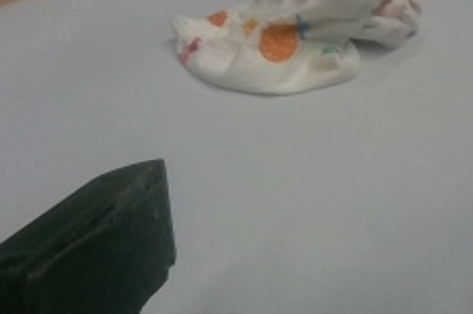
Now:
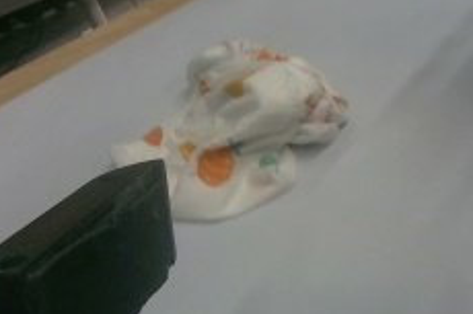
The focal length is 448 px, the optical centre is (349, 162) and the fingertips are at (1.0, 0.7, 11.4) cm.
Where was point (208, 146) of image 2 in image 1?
[274, 20]
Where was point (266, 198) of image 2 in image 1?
[325, 82]
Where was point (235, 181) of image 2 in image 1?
[296, 62]
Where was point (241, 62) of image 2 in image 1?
out of view
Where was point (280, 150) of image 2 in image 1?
[344, 45]
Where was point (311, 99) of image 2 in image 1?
out of view
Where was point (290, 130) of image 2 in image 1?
[360, 20]
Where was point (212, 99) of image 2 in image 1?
out of view
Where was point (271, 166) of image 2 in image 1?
[335, 54]
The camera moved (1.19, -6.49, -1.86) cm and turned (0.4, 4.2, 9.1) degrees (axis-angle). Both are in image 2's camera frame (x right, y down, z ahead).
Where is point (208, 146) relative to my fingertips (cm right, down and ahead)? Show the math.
In image 1: (274, 20)
Lens distortion: small
Without the rotation = (274, 20) rotated by (-0.4, -4.2, -9.1) degrees = (218, 38)
Disparity in y = 38 - 146 = -108 px
Pixels from centre = 38 - 162 = -124 px
Depth = (focal length * move down - pixels from centre * move ahead) / disparity = (448 * (-6.49) - (-124) * (-1.86)) / (-108) = (-2907.52 - 230.64) / (-108) = -3138.16 / (-108) = 29.1 cm
Right of the camera = (x - centre x) * depth / focal length = (208 - 349) * 29.1 / 448 = -9.2 cm
Down from the camera = (y - centre y) * depth / focal length = (146 - 162) * 29.1 / 448 = -1.0 cm
From the fingertips = (right, down, depth) - fingertips = (-9.2, -1.0, 29.1) - (1.0, 0.7, 11.4) = (-10.2, -1.7, 17.7) cm
Would the fingertips close on that exact spot? no
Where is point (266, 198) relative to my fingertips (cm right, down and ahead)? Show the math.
In image 1: (325, 82)
Lens distortion: small
Without the rotation = (325, 82) rotated by (-0.4, -4.2, -9.1) degrees = (280, 92)
Disparity in y = 92 - 198 = -106 px
Pixels from centre = 92 - 162 = -70 px
Depth = (focal length * move down - pixels from centre * move ahead) / disparity = (448 * (-6.49) - (-70) * (-1.86)) / (-106) = (-2907.52 - 130.2) / (-106) = -3037.72 / (-106) = 28.7 cm
Right of the camera = (x - centre x) * depth / focal length = (266 - 349) * 28.7 / 448 = -5.3 cm
Down from the camera = (y - centre y) * depth / focal length = (198 - 162) * 28.7 / 448 = 2.3 cm
From the fingertips = (right, down, depth) - fingertips = (-5.3, 2.3, 28.7) - (1.0, 0.7, 11.4) = (-6.3, 1.6, 17.3) cm
Would the fingertips close on that exact spot? no
